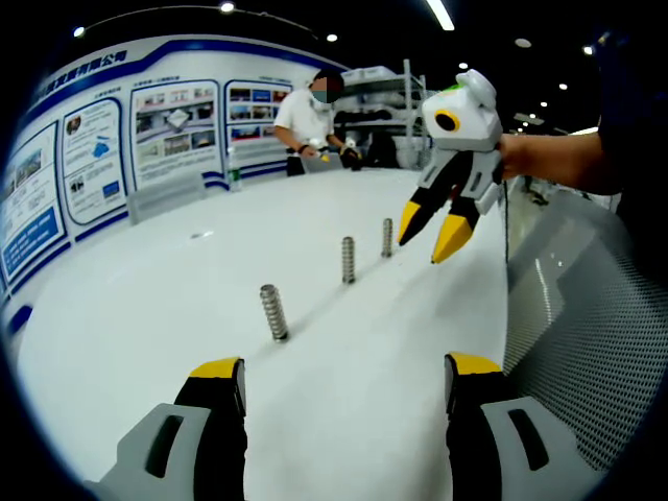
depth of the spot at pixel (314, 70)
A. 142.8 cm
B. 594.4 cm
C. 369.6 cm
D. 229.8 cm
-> D. 229.8 cm
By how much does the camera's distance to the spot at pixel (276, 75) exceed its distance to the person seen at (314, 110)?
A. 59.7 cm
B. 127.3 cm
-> A. 59.7 cm
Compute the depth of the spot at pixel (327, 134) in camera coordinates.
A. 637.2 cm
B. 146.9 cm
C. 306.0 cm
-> B. 146.9 cm
